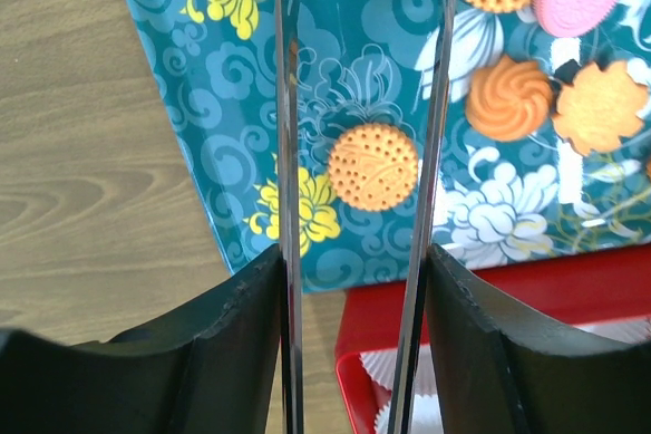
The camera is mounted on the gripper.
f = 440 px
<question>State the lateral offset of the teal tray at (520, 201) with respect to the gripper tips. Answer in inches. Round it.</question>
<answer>4 inches right or so.</answer>
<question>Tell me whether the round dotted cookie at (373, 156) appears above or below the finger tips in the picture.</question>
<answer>The round dotted cookie at (373, 156) appears above the finger tips in the picture.</answer>
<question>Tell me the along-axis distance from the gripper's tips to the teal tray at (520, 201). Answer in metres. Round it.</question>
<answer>I'd say 0.07 metres.</answer>
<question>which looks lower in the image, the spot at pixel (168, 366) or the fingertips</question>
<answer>In the image, the spot at pixel (168, 366) appears lower than the fingertips.</answer>
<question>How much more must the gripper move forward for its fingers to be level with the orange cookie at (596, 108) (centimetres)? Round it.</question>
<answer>8 centimetres along the approach axis.</answer>
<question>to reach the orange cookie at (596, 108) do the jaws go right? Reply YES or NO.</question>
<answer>YES</answer>
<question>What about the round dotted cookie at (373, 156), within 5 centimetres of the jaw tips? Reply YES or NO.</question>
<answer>NO</answer>
